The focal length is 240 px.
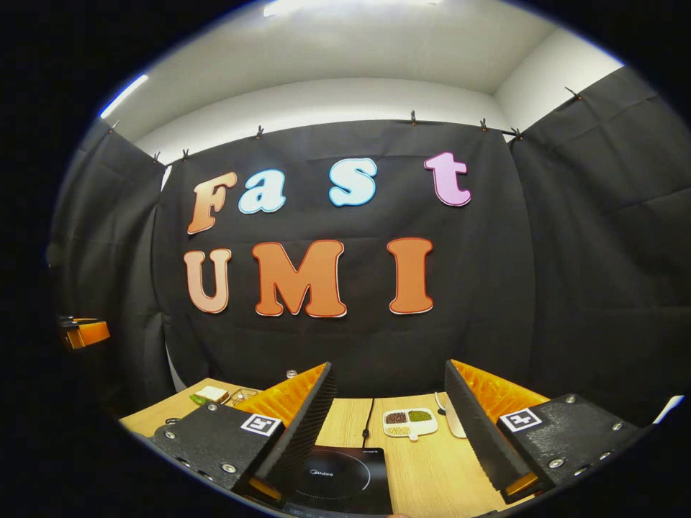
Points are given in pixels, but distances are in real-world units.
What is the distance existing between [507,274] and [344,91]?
58.30 inches

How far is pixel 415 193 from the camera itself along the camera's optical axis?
81.7cm

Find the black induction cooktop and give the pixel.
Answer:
(337, 482)

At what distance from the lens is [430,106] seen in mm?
1042

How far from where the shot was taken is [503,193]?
79.6cm

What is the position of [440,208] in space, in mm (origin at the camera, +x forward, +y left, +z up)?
(807, -355, 221)

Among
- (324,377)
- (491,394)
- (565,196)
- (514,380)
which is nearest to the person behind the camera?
(491,394)

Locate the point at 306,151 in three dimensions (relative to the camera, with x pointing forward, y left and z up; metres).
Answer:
(0.916, 0.194, 0.539)

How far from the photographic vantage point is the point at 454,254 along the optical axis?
0.773m

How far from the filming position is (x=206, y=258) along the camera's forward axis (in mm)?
870

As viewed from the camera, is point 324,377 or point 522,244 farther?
point 522,244

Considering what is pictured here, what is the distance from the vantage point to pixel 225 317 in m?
0.826

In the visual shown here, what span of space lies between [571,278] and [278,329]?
1129 mm

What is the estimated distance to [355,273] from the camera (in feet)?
2.614

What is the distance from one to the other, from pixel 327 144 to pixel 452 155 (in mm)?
562

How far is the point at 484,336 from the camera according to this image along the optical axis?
2.333 ft

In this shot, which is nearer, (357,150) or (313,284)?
(313,284)

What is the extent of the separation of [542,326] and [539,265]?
297 millimetres
